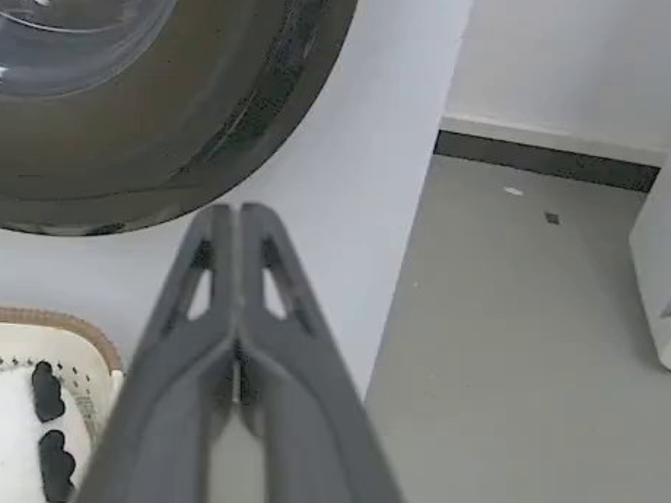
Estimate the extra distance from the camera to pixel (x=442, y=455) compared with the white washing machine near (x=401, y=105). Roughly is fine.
268 mm

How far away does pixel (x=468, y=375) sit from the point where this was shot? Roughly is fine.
789 mm

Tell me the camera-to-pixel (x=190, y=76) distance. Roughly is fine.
419 mm

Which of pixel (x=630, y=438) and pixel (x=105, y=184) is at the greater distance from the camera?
pixel (x=630, y=438)

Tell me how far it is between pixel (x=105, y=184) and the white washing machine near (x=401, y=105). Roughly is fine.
203 mm

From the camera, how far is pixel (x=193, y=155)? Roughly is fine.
445 mm

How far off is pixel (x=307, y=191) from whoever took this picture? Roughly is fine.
498 mm

